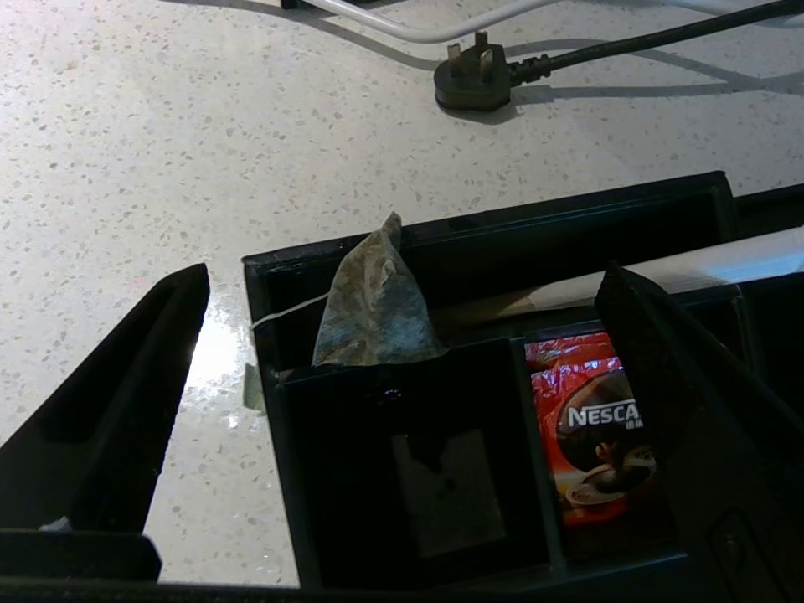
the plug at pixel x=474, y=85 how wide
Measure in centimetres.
Somewhere near 3.9 cm.
